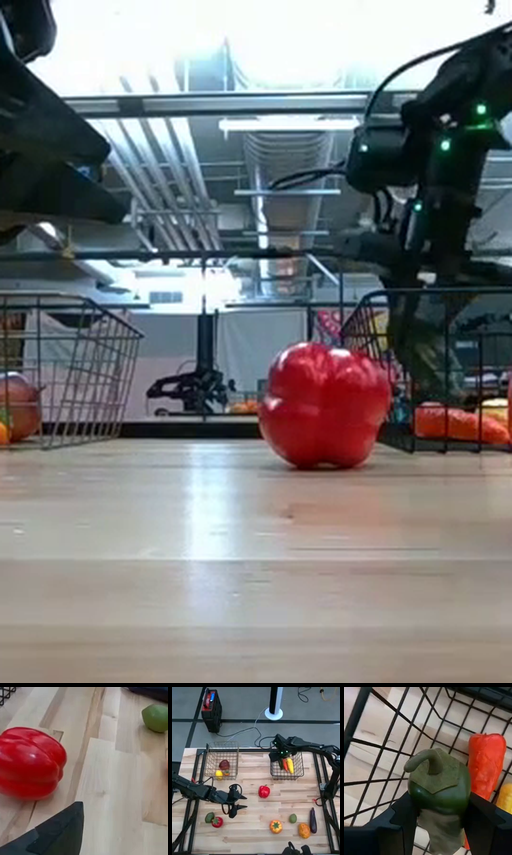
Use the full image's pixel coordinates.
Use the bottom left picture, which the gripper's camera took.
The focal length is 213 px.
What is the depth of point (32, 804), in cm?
25.3
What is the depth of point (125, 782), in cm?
30.6
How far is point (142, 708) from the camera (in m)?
0.45
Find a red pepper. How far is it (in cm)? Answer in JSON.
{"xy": [23, 761], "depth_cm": 21.0}
